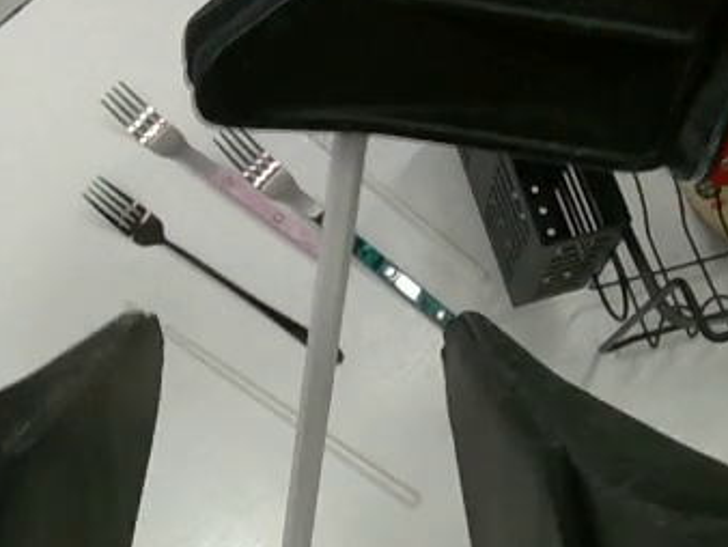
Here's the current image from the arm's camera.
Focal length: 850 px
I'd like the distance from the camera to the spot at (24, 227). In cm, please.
58.7 cm

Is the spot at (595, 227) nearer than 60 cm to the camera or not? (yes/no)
Yes

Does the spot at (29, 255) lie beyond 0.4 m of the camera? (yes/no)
Yes

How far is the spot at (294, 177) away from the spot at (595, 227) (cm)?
24.5 cm

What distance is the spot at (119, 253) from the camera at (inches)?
22.9 in

